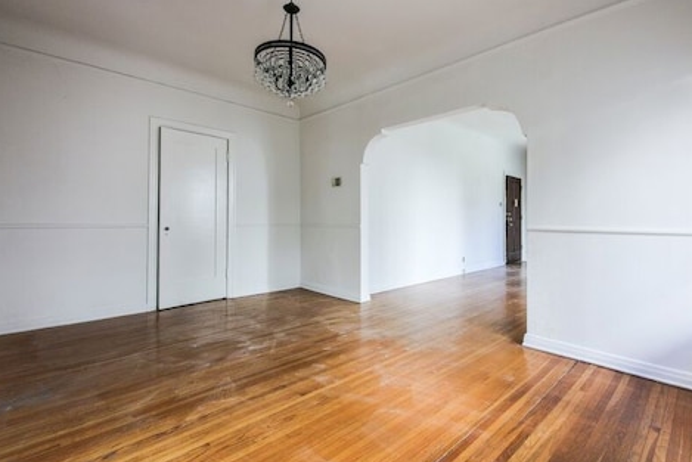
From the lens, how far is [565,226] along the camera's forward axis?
2.80 meters

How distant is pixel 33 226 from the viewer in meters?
3.59

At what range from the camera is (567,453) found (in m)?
1.67

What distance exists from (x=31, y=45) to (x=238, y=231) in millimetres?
2750

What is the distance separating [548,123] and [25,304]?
16.3ft

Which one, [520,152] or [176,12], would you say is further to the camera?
[520,152]

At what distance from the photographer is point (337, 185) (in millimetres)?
4958

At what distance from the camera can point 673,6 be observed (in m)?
2.24

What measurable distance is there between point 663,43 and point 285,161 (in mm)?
4373

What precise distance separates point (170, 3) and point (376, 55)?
1.94 meters

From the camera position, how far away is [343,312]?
417 cm

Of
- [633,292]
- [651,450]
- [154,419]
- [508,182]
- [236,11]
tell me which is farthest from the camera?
[508,182]

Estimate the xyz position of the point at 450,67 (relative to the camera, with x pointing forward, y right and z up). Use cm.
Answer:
(350, 106, 164)

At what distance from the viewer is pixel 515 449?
1.71 m

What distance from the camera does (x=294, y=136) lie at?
5.52 m

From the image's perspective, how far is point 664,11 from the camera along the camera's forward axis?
7.46 ft

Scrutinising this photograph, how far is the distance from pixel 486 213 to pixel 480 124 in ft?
6.33

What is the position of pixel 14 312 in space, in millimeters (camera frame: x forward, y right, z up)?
(3531, -3063, -741)

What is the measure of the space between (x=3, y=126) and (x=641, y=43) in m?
5.28

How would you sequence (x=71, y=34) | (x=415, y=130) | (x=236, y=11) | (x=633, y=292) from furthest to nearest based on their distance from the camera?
(x=415, y=130) → (x=71, y=34) → (x=236, y=11) → (x=633, y=292)

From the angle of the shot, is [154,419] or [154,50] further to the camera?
[154,50]

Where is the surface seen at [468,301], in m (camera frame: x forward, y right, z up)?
(4.54, 1.56, -0.88)

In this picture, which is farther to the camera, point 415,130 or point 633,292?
point 415,130
